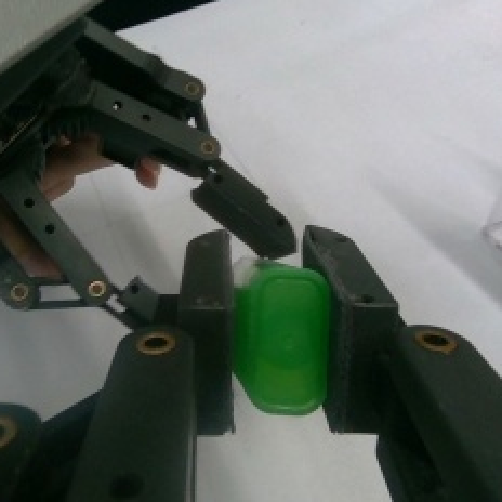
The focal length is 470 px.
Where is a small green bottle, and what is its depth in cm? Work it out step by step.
Position in the image: (284, 293)
Edges: (279, 412), (284, 267)
Size in the image = √((284 - 279)² + (412 - 267)²) = 145 px
Real size ≈ 2.6 cm
Depth = focal length · real size / size in the image = 470 · 2.6 / 145 = 8.4 cm
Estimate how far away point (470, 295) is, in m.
0.224
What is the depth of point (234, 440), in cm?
19.5
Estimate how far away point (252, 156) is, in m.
0.312
